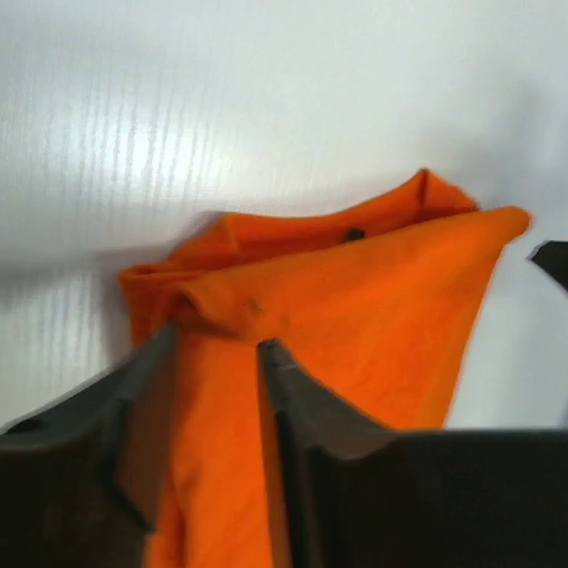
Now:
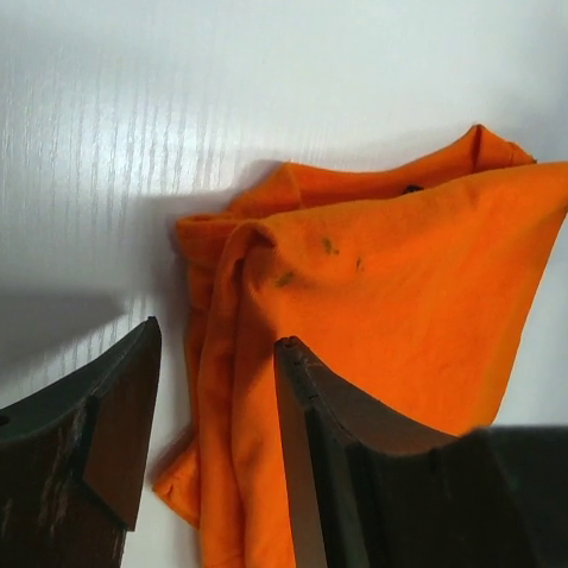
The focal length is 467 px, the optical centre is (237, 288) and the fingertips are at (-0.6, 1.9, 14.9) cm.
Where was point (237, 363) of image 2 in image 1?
[170, 398]
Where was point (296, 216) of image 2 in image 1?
[223, 278]
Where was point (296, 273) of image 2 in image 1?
[222, 331]
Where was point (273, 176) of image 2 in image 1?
[213, 228]
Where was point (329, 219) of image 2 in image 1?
[257, 279]
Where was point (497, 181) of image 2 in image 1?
[431, 231]
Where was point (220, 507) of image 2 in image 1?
[163, 526]
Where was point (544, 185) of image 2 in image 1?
[479, 230]
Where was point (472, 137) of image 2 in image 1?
[418, 180]
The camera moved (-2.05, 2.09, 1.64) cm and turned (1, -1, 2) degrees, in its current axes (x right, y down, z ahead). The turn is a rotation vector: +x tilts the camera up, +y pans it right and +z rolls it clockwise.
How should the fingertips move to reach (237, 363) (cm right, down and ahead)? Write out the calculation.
Match in image 1: (170, 398)
Lens distortion: small
Corrected for the turn = (170, 398) rotated by (-1, 1, -2) degrees = (182, 409)
Disparity in x = 182 − 237 = -55 px
Pixels from centre = 182 − 237 = -55 px
Depth = (focal length × move right − pixels from centre × move ahead) / disparity = (467 × (-2.05) − (-55) × 1.64) / (-55) = (-957.35 − (-90.2)) / (-55) = -867.15 / (-55) = 15.8 cm
Right of the camera = (x − centre x) × depth / focal length = (237 − 237) × 15.8 / 467 = 0.0 cm
Down from the camera = (y − centre y) × depth / focal length = (363 − 288) × 15.8 / 467 = 2.5 cm
From the fingertips = (right, down, depth) − fingertips = (0.0, 2.5, 15.8) − (-0.6, 1.9, 14.9) = (0.6, 0.6, 0.9) cm
Between the fingers? maybe
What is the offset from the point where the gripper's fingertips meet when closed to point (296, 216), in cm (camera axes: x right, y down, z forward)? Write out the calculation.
Match in image 1: (223, 278)
Lens distortion: small
Corrected for the turn = (223, 278) rotated by (-1, 1, -2) degrees = (231, 287)
Disparity in y = 287 − 216 = 71 px
Pixels from centre = 287 − 288 = -1 px
Depth = (focal length × move down − pixels from centre × move ahead) / disparity = (467 × 2.09 − (-1) × 1.64) / 71 = (976.03 − (-1.64)) / 71 = 977.67 / 71 = 13.8 cm
Right of the camera = (x − centre x) × depth / focal length = (296 − 237) × 13.8 / 467 = 1.7 cm
Down from the camera = (y − centre y) × depth / focal length = (216 − 288) × 13.8 / 467 = -2.1 cm
From the fingertips = (right, down, depth) − fingertips = (1.7, -2.1, 13.8) − (-0.6, 1.9, 14.9) = (2.3, -4.0, -1.1) cm
Between the fingers? no
